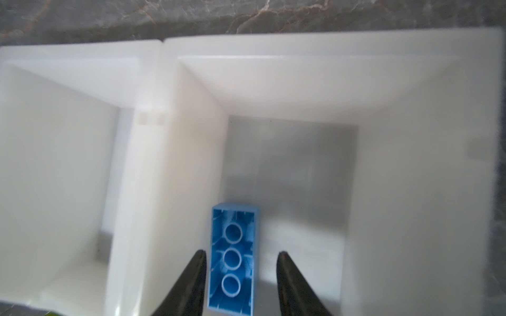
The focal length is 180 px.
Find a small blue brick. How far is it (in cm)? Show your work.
Pixel: (234, 245)
Opposite edges: (211, 258), (256, 260)
Size in pixels = sqrt((256 - 211)^2 + (260 - 258)^2) = 45 px
True size ≈ 3.1 cm
Depth = focal length * true size / size in pixels = 180 * 3.1 / 45 = 12.4 cm
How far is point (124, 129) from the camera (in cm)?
17.7
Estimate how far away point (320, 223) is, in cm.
13.0
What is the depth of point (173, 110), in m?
0.079
